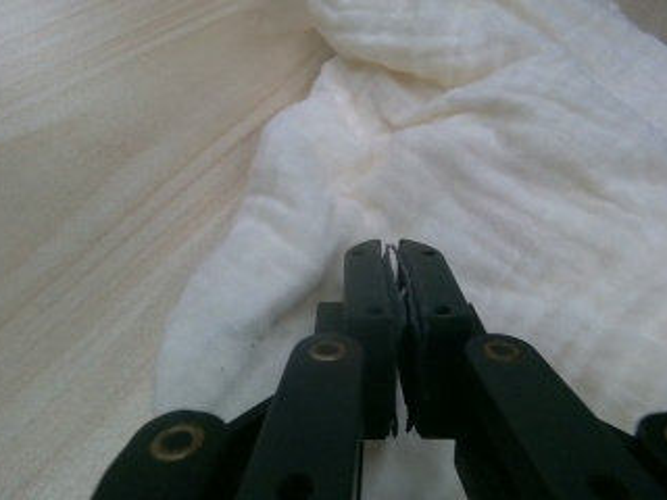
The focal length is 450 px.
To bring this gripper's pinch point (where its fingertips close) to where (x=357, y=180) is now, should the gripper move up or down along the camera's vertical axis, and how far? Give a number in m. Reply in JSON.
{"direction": "up", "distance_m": 0.024}

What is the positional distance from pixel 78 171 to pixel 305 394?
0.09 meters

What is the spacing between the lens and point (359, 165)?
116mm

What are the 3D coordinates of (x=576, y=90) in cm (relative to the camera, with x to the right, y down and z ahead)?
(7.4, -4.9, 13.5)

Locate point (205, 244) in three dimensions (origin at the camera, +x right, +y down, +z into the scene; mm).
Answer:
(-32, -1, 113)

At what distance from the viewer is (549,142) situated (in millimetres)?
121

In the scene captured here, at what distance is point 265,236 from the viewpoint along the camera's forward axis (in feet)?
0.32

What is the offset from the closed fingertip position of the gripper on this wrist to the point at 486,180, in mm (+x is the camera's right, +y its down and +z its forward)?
(26, -25, 4)

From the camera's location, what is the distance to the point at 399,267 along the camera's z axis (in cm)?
9.5

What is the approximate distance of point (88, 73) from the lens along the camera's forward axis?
0.13 m

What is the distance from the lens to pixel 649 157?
12.2 centimetres

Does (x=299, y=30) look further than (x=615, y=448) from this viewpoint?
Yes

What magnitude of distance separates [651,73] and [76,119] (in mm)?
206

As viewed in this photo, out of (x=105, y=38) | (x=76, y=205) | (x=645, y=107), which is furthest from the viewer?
(x=645, y=107)

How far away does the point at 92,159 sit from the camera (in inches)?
4.66

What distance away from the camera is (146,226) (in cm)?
11.3

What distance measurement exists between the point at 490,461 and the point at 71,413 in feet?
0.26

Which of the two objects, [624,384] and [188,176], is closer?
[624,384]

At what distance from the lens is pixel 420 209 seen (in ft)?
0.36

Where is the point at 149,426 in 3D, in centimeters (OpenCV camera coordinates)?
(-2.4, 2.3, 6.0)

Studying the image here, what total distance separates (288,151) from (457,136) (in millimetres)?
46

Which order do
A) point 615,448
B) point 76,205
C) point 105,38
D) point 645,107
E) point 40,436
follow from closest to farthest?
point 615,448, point 40,436, point 76,205, point 105,38, point 645,107

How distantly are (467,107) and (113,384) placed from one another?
0.11 meters

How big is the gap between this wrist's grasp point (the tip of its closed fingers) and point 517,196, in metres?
0.04

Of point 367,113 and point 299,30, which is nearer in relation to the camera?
point 367,113

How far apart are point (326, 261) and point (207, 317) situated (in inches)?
1.05

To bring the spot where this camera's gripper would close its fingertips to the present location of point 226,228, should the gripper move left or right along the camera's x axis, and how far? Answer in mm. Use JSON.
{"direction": "left", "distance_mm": 40}
